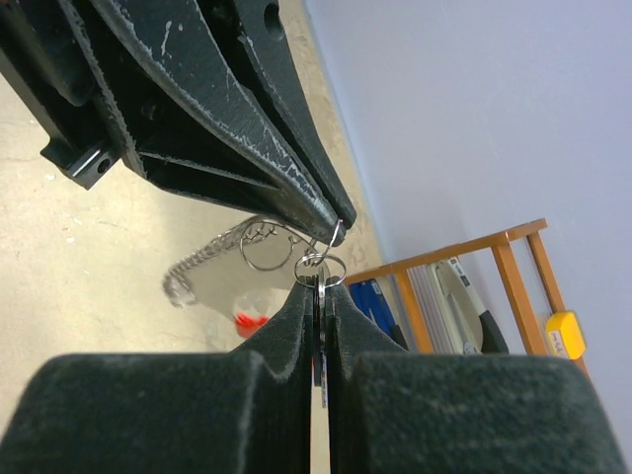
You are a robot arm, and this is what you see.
the surface at <533, 127> observed depth (cm): 53
camera-to-surface at <86, 130> distance (cm): 13
direct distance the surface at <165, 34>–the surface at <102, 205> (cm): 42
the surface at <279, 84> depth (cm): 12
